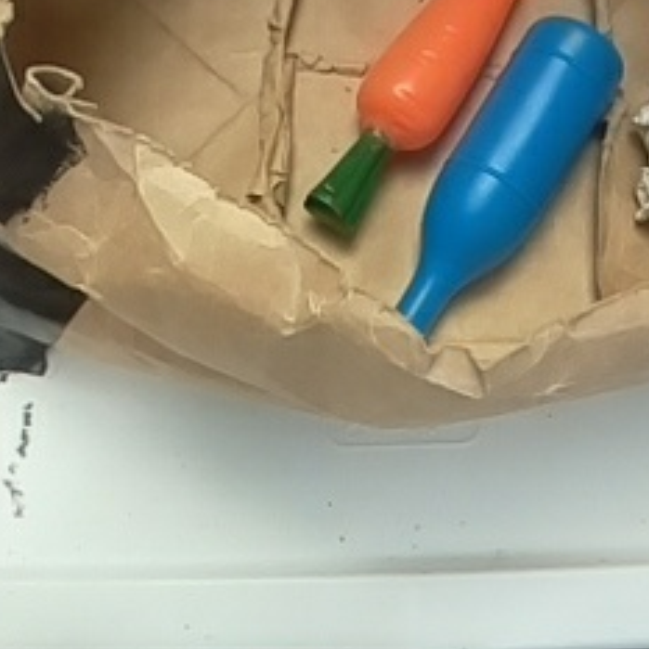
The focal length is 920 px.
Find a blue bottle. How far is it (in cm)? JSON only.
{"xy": [508, 171], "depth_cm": 27.0}
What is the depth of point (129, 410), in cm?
29.2
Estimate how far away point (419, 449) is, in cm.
28.8
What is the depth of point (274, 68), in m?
0.298
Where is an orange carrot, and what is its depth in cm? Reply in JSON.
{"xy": [413, 87], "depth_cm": 27.8}
